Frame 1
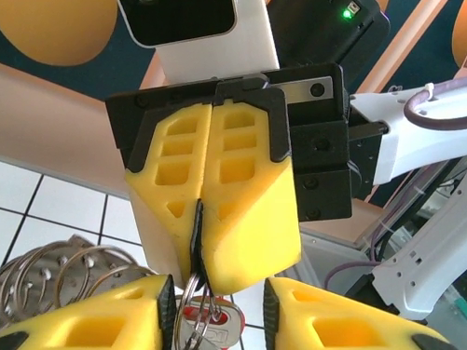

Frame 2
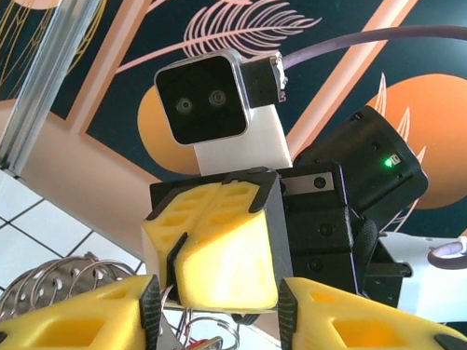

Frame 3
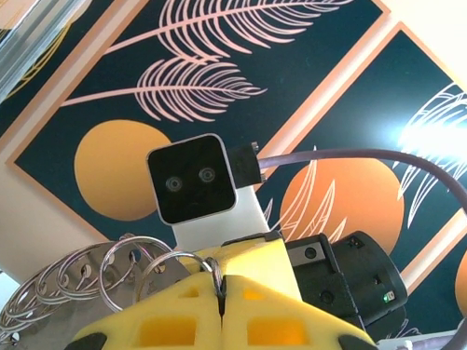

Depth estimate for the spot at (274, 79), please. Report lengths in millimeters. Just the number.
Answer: 629
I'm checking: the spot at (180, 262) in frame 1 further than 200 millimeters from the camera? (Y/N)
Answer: N
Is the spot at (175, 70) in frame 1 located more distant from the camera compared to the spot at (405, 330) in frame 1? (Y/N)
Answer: Y
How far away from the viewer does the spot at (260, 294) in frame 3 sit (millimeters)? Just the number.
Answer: 81
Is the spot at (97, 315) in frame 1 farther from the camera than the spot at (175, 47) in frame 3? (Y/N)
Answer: N
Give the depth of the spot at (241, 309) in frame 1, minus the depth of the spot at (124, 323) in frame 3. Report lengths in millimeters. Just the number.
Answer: 468
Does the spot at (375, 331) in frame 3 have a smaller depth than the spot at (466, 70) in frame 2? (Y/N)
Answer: Y
